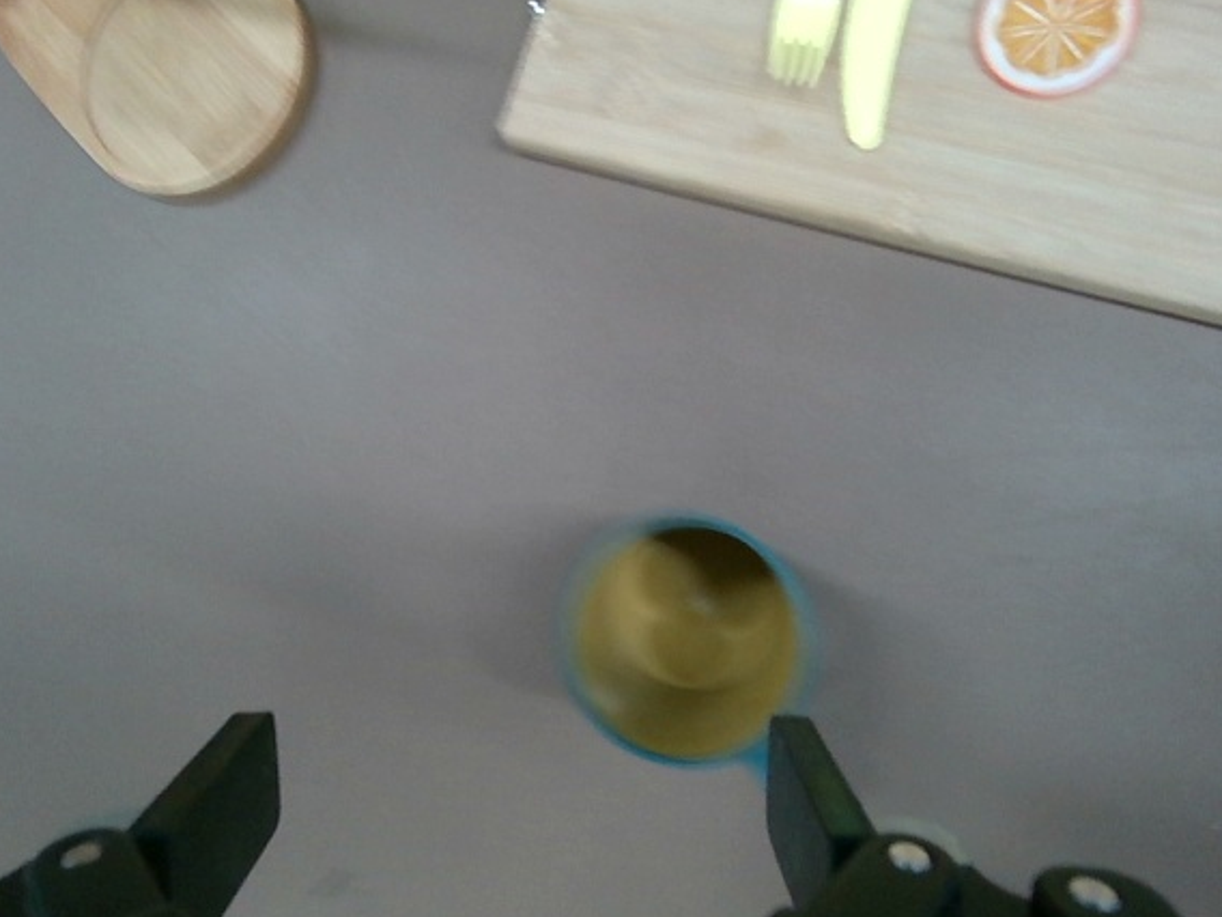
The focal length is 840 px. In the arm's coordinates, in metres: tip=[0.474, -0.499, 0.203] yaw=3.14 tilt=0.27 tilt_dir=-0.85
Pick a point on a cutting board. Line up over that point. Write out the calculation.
Cutting board: pixel (160, 39)
Where the gripper would land: (637, 643)
Offset right in the picture ≈ -0.242 m
Offset up in the picture ≈ 0.313 m
Picture right, in the arm's axes = (cos(yaw), sin(yaw)) = (cos(3.14), sin(3.14)) = (-1.000, 0.002)
Picture up, in the arm's axes = (-sin(yaw), cos(yaw)) = (-0.002, -1.000)
Move = offset right * picture right + offset up * picture up = -0.242 * (-1.000, 0.002) + 0.313 * (-0.002, -1.000) = (0.241, -0.313) m
New position = tip + move = (0.474, -0.499) + (0.241, -0.313) = (0.715, -0.812) m
Distance to move = sqrt(0.241^2 + (-0.313)^2) = 0.395 m
Lined up already (within 0.02 m)? 0.395 >= 0.02, so no
